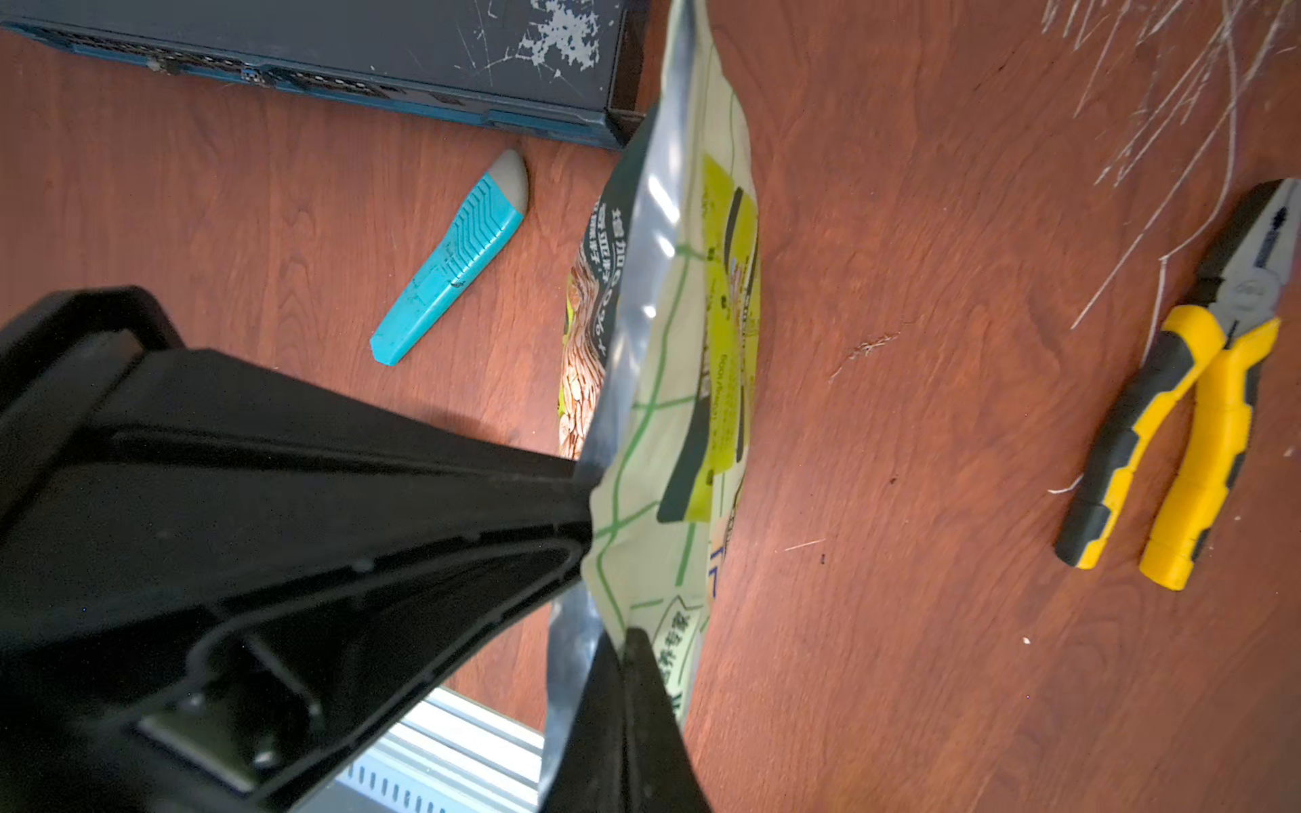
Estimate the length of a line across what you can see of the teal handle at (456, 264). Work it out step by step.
Actual span ≈ 13.7 cm
Endpoints: (388, 365), (505, 194)
Span in pixels = √((505 − 388)² + (365 − 194)²) = 207 px
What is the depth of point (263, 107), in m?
0.313
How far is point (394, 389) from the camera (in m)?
0.326
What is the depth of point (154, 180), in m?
0.345
